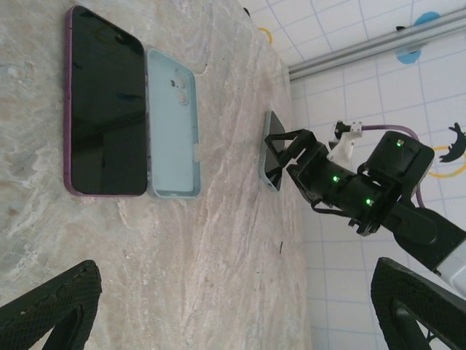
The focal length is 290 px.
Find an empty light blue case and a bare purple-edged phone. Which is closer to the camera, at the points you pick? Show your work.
Empty light blue case: at (173, 124), depth ≈ 30.7 cm
Bare purple-edged phone: at (106, 101), depth ≈ 22.8 cm
Depths: 22.8 < 30.7
Answer: bare purple-edged phone
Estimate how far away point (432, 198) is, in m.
0.592
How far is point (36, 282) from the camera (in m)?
0.176
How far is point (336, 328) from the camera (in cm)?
64.6
